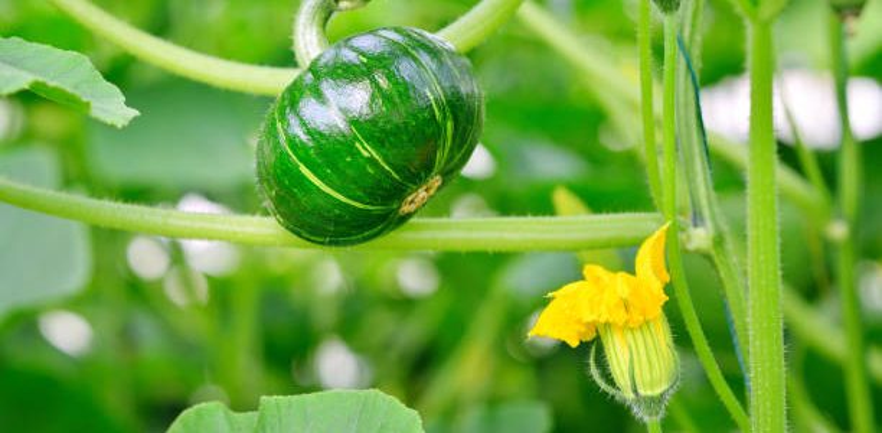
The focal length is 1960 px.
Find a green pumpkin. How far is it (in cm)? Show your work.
Location: (369, 134)
Edge pixels: (277, 215), (461, 57)
Span in pixels = sqrt((461 - 277)^2 + (215 - 57)^2) = 243 px
Real span: about 10.0 cm
Distance from the camera = focal length * real span / span in pixels = 1960 * 10.0 / 243 = 80.7 cm
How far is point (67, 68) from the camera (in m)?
0.731
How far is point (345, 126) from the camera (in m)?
0.799
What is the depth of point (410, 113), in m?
0.798
